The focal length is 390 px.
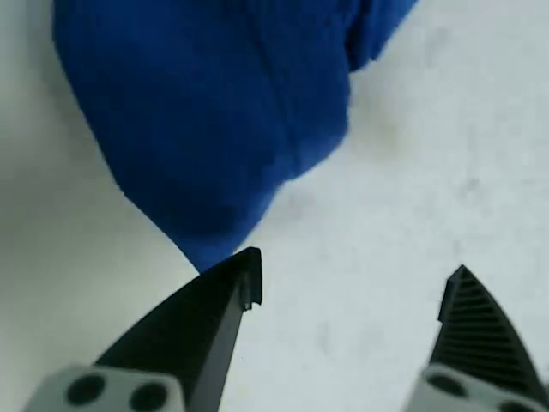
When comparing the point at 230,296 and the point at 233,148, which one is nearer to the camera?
the point at 230,296

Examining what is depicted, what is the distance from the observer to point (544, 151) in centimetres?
16.7

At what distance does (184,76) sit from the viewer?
13.8 cm

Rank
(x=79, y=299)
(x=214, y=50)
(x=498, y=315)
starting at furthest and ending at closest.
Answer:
(x=79, y=299) → (x=214, y=50) → (x=498, y=315)

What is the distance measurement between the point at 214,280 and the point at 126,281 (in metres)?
0.08

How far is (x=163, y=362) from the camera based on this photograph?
81 millimetres

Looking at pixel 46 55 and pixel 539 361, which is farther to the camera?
pixel 539 361

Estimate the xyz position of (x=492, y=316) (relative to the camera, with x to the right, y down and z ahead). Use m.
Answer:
(0.054, 0.028, 0.095)

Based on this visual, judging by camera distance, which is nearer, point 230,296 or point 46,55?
point 230,296

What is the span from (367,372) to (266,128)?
0.13 meters

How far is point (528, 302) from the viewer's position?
0.613 ft

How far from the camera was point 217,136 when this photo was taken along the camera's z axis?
0.472 ft

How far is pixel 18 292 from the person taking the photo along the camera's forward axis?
0.552 feet

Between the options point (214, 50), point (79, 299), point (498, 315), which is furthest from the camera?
point (79, 299)

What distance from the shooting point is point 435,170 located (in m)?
0.17

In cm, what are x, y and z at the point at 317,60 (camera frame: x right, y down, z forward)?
(1.7, -4.9, 13.7)

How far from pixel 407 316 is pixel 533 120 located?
0.333ft

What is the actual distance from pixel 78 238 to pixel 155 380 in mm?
111

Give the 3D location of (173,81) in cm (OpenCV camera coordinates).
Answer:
(-3.4, -4.2, 13.8)

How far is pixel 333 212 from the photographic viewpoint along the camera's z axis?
16.9cm

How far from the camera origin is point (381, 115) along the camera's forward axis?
0.525 feet

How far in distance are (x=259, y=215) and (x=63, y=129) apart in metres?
0.08

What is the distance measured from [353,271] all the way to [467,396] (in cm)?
10.8
